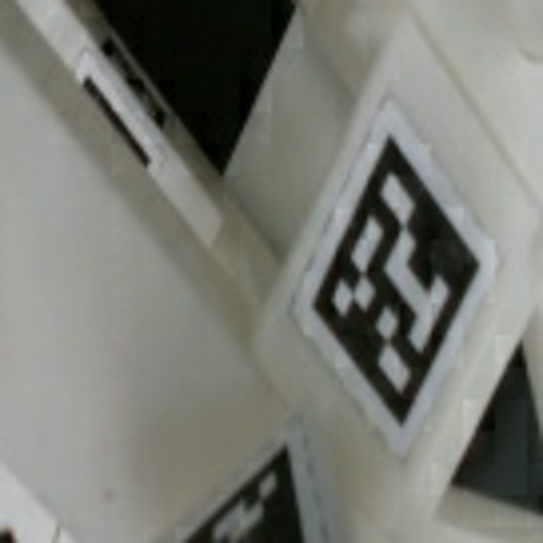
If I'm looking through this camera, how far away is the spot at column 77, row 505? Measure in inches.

About 4.1 inches

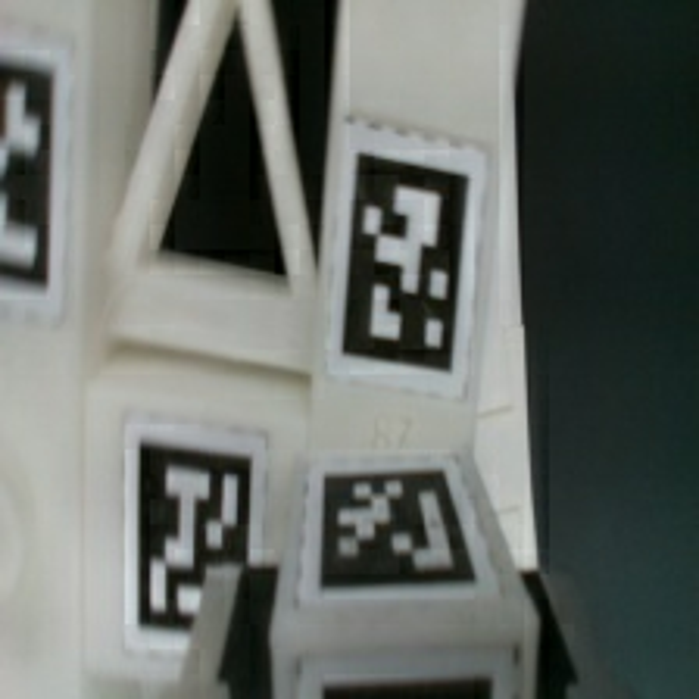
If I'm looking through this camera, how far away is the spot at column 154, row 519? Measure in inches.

About 3.5 inches

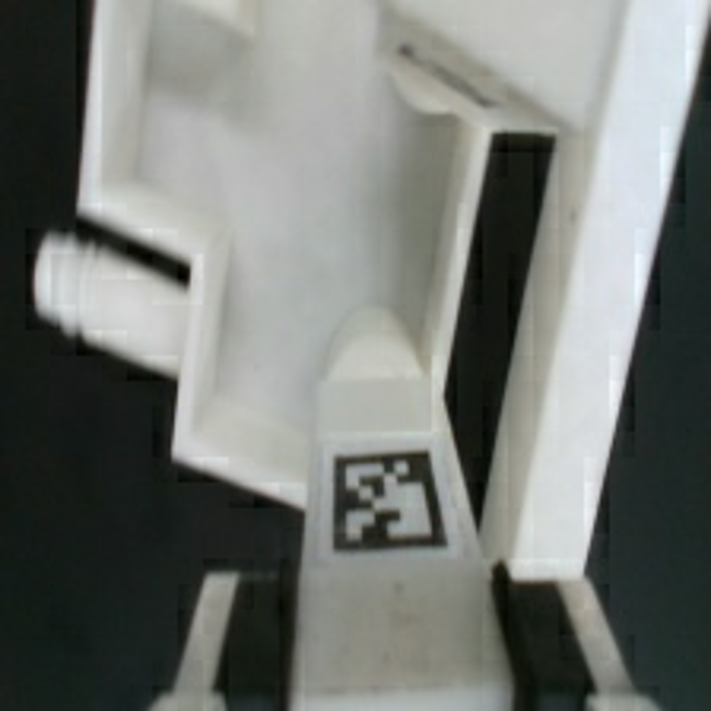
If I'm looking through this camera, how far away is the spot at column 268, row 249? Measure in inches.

About 6.1 inches

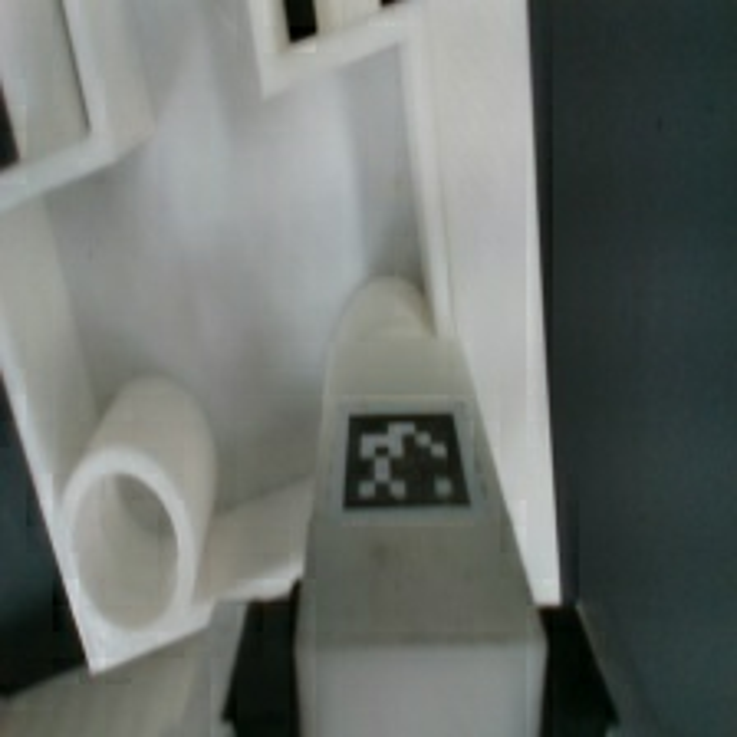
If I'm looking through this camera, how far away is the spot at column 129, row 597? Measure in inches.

About 5.6 inches

